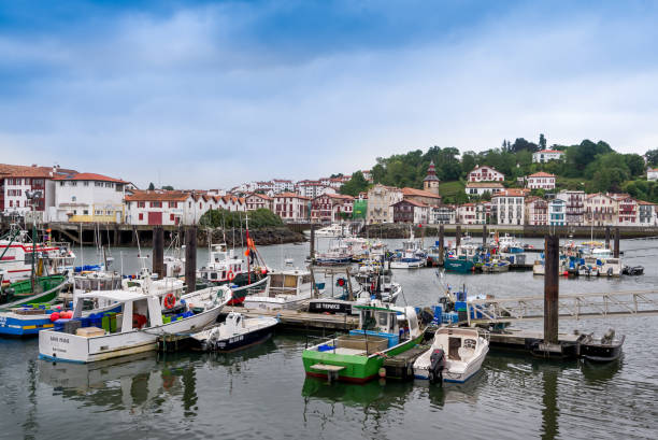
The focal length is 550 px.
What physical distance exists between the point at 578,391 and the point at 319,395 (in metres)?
8.30

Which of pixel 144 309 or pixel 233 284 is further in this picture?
pixel 233 284

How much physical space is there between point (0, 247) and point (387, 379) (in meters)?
26.6

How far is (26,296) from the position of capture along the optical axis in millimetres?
27594

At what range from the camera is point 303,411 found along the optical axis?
614 inches

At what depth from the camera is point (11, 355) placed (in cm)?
2052

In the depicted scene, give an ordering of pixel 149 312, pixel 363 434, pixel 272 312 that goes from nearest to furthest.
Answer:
1. pixel 363 434
2. pixel 149 312
3. pixel 272 312

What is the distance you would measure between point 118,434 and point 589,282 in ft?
148

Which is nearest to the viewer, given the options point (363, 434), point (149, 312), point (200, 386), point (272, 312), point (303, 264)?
point (363, 434)

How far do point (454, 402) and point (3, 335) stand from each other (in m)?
18.9

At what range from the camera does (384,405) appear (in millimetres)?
16078

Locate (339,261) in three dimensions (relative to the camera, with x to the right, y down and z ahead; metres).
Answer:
(1.20, 4.92, 64.56)

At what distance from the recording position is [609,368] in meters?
19.8

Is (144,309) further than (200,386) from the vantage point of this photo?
Yes

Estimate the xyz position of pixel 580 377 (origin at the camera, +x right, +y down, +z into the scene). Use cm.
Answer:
(858, 537, 1881)

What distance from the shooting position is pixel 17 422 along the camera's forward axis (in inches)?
568

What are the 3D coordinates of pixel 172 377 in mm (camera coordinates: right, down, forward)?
(-5289, 5307, 18609)

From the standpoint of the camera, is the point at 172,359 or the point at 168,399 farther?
the point at 172,359

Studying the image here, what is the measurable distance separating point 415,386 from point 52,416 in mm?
10544

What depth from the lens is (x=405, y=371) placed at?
17.7m

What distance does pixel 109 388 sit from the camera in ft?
56.5

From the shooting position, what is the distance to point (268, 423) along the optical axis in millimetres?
14680

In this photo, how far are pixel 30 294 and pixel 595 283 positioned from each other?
43.3 meters
